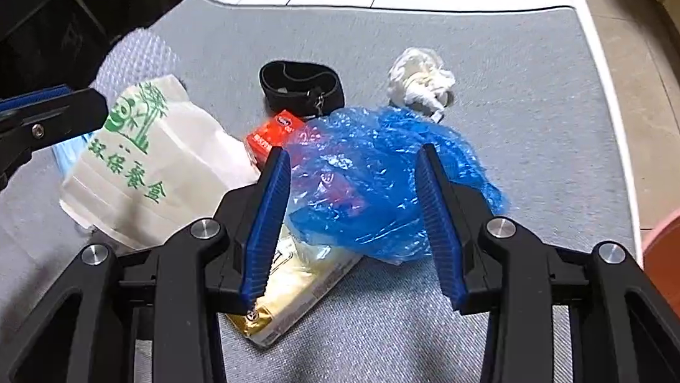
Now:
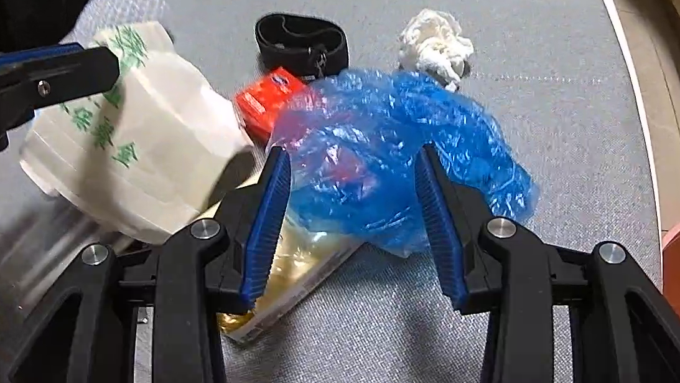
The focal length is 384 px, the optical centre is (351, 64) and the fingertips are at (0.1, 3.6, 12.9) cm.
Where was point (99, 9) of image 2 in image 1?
[117, 64]
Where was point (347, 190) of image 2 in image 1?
[340, 209]
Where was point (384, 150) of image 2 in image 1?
[370, 176]
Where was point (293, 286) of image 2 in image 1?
[303, 294]
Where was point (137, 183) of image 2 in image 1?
[166, 216]
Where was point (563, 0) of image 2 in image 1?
[540, 24]
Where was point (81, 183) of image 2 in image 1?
[120, 220]
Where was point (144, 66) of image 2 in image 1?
[166, 116]
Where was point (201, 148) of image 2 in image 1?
[219, 183]
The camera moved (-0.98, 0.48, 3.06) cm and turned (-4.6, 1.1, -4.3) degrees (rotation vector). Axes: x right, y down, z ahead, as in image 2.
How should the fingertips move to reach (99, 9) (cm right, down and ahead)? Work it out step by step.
In image 1: (117, 64)
Lens distortion: too large to triangulate
Depth ≈ 24.2 cm
Right of the camera ≈ -19.0 cm
Down from the camera ≈ -4.2 cm
From the fingertips = (right, down, depth) - fingertips = (-19.0, -4.2, 24.2) - (0.1, 3.6, 12.9) = (-19.1, -7.8, 11.3) cm
Would the fingertips close on that exact spot? no
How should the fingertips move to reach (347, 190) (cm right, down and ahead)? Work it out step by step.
In image 1: (340, 209)
Lens distortion: small
Corrected for the turn = (340, 209) rotated by (4.6, -1.1, 4.3) degrees = (324, 173)
Shift in x = 324 - 347 = -23 px
Pixels from centre = 324 - 351 = -27 px
Depth = (focal length · move right - pixels from centre · move ahead) / shift = (384 · (-0.98) - (-27) · 3.06) / (-23) = (-376.32 - (-82.62)) / (-23) = -293.7 / (-23) = 12.8 cm
Right of the camera = (x - centre x) · depth / focal length = (347 - 351) · 12.8 / 384 = -0.1 cm
Down from the camera = (y - centre y) · depth / focal length = (190 - 64) · 12.8 / 384 = 4.2 cm
From the fingertips = (right, down, depth) - fingertips = (-0.1, 4.2, 12.8) - (0.1, 3.6, 12.9) = (-0.2, 0.6, -0.1) cm
Would the fingertips close on that exact spot? yes
